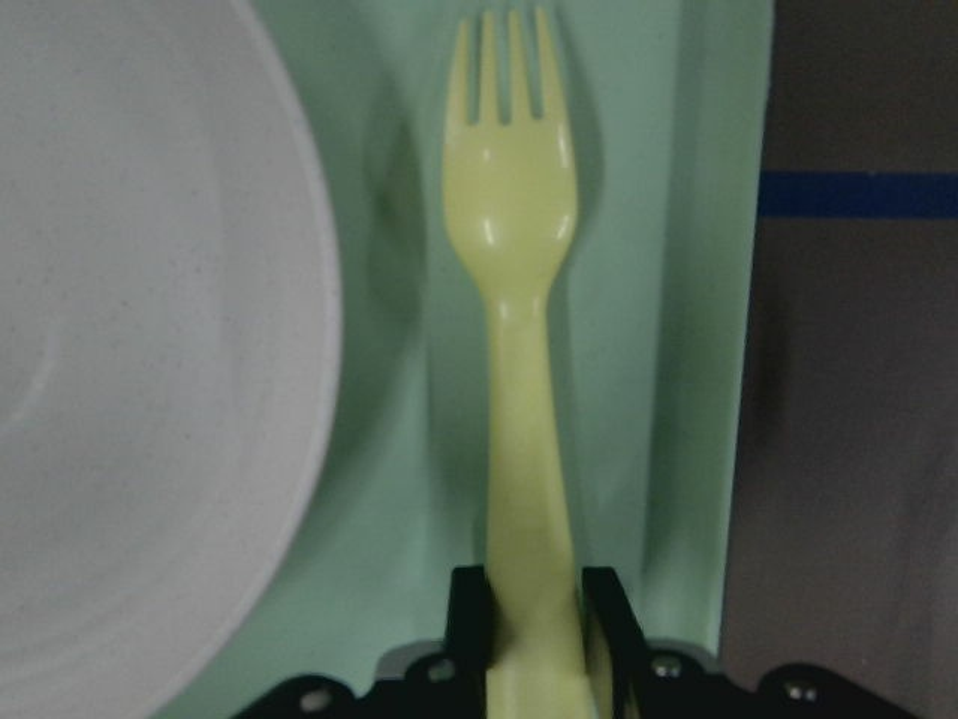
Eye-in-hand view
Q1. how far left-right is the fork at (509, 240) relative to the hand
Measure in millimeters.
A1. 6 mm to the left

